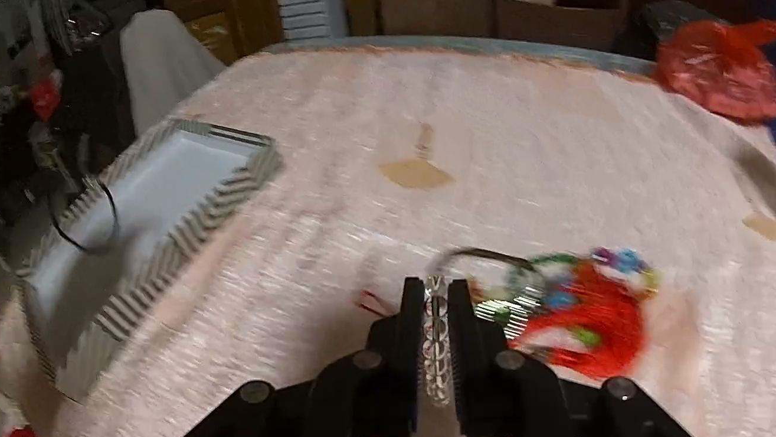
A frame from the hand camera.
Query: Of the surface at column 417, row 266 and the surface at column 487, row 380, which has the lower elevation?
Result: surface at column 417, row 266
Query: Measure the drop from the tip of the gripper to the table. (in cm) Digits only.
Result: 10.2
